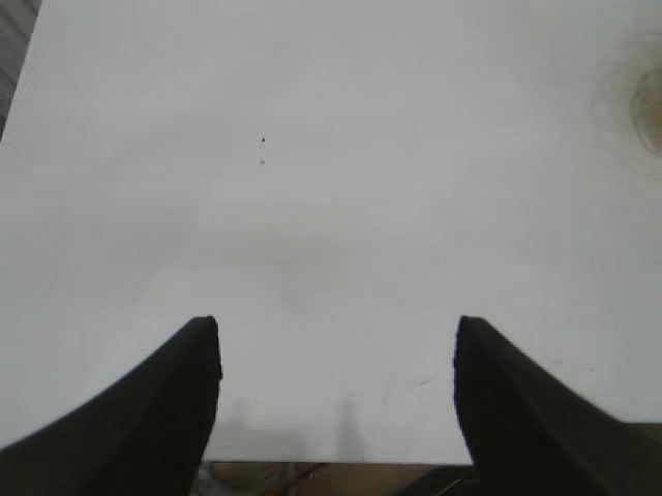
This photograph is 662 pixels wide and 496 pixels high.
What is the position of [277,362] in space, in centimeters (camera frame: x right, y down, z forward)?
(-3.7, 7.9, 33.1)

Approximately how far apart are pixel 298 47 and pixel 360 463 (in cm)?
30.4

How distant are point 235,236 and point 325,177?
7.5cm

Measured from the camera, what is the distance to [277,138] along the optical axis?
0.390m

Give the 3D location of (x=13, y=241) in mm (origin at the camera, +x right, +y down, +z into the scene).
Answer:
(-219, 5, 365)

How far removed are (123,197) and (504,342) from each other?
1.076ft

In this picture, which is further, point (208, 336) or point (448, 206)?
point (448, 206)

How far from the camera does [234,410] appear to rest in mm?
321

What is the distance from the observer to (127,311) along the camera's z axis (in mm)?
345

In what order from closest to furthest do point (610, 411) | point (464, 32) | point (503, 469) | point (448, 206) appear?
1. point (503, 469)
2. point (610, 411)
3. point (448, 206)
4. point (464, 32)

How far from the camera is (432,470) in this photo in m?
0.308

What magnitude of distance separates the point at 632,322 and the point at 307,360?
0.204m

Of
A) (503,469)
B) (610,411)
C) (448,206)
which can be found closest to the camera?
(503,469)

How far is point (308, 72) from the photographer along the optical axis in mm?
412

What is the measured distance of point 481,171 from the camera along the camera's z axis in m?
0.377

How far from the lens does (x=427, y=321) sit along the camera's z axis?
0.339 m

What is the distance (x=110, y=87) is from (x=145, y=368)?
371 millimetres

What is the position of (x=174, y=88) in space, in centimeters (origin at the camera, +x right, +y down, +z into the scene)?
(-12.4, -11.1, 40.9)

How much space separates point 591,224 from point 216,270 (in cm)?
25.2

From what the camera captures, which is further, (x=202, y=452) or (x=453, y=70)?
(x=453, y=70)

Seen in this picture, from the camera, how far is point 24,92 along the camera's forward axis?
1.343ft

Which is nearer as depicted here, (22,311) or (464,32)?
(22,311)

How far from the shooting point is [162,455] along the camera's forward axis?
3.48 inches
